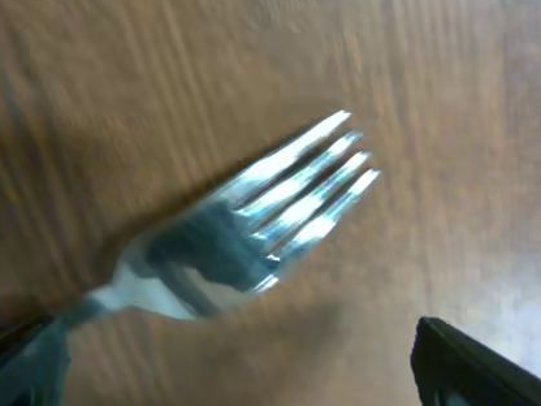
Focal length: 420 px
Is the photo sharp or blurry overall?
Somewhat blurry
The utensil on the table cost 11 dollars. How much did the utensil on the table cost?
The utensil cost 11 dollars.
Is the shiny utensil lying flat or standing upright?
Flat
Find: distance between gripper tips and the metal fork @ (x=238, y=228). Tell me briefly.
About 1.0 inches.
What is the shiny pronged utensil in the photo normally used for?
Eating food
